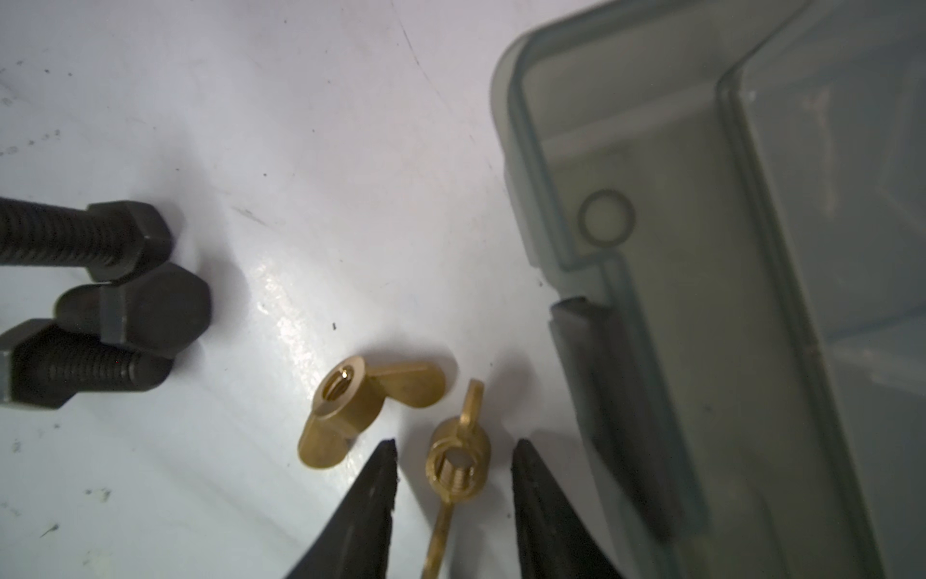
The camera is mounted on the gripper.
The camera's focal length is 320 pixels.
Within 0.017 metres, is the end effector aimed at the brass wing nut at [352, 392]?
No
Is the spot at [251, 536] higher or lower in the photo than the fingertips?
The spot at [251, 536] is lower in the photo.
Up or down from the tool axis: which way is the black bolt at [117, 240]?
The gripper should go up.
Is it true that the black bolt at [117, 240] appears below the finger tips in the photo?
No.
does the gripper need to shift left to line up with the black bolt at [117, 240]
Yes
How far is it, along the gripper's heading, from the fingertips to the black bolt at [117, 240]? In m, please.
0.027 metres or so.
